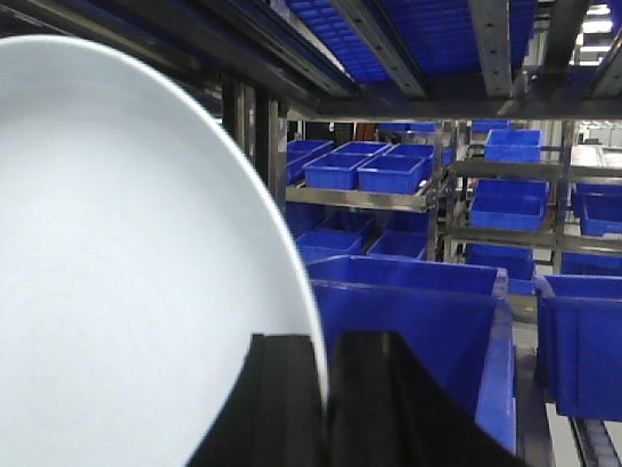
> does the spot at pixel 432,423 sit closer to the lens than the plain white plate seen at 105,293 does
yes
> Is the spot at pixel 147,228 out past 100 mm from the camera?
yes
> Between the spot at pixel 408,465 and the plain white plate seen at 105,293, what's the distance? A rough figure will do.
I'd say 114 mm.
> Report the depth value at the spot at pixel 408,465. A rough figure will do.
84 mm from the camera.
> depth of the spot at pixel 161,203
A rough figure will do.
It's roughly 159 mm from the lens.
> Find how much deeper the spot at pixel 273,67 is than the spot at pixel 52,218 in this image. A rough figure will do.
My estimate is 685 mm.
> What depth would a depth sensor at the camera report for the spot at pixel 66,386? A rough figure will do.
I'd estimate 174 mm.
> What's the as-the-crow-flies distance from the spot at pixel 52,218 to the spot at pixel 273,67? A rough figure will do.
Looks like 729 mm.
